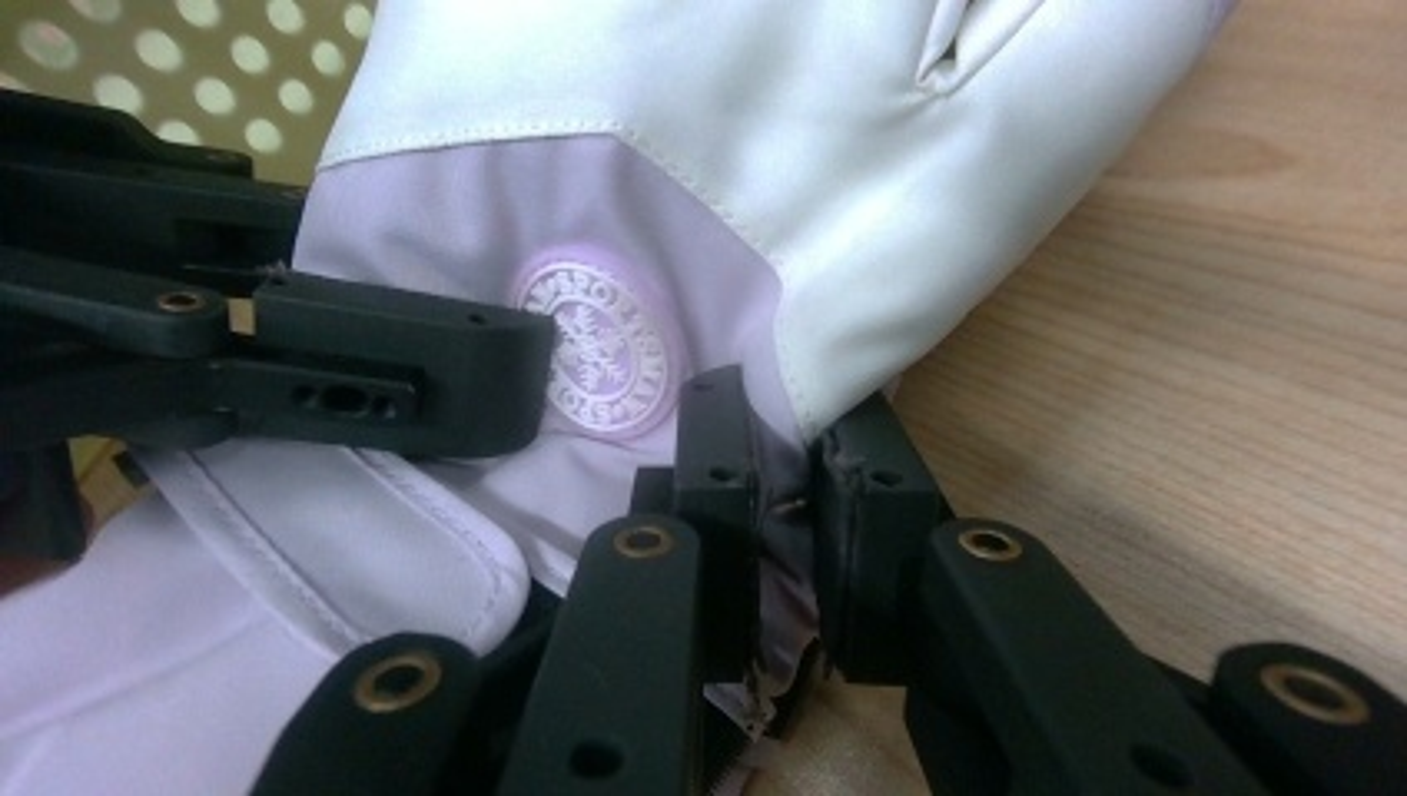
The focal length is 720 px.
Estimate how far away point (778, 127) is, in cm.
8.2
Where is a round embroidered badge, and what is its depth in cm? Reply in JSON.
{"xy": [612, 373], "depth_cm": 9.7}
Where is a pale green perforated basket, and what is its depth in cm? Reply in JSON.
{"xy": [227, 71], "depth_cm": 19.0}
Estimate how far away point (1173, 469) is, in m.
0.112
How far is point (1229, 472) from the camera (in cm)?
10.9
